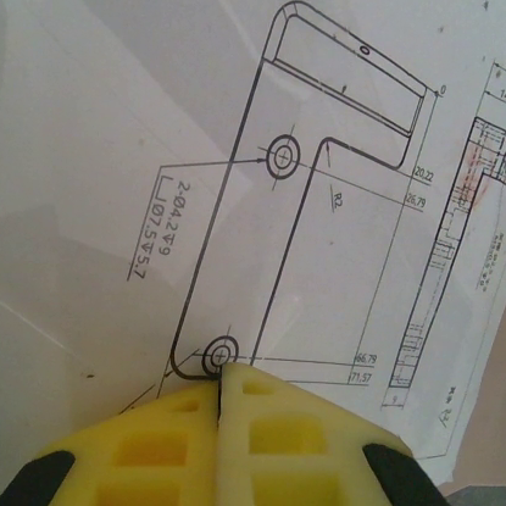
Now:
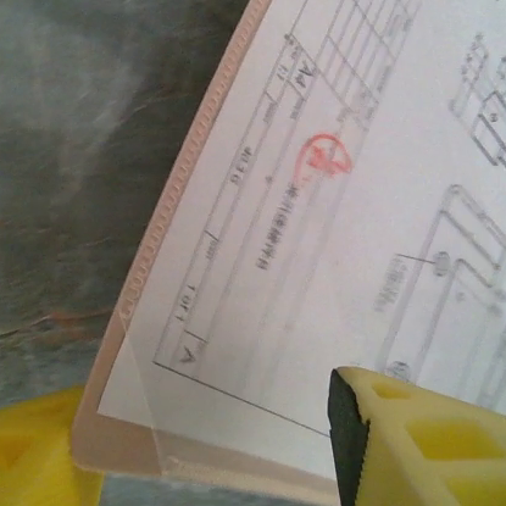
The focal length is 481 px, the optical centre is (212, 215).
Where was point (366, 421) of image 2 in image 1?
on the gripper
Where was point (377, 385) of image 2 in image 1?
moved
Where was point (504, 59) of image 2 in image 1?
out of view
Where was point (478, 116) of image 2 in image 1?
out of view
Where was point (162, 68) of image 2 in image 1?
out of view
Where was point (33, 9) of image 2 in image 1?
out of view
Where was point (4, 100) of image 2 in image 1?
out of view
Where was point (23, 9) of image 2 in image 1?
out of view
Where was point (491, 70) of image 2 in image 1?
out of view
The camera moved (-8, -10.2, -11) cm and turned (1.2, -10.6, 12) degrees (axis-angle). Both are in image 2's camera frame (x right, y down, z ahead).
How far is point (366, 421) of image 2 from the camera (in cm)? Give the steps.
Match in image 1: it moves with the camera, so can't triangulate
Estimated depth ~ 7.2 cm
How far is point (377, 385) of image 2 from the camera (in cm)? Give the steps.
Match in image 1: it moved, so can't triangulate
Estimated depth ~ 8.0 cm
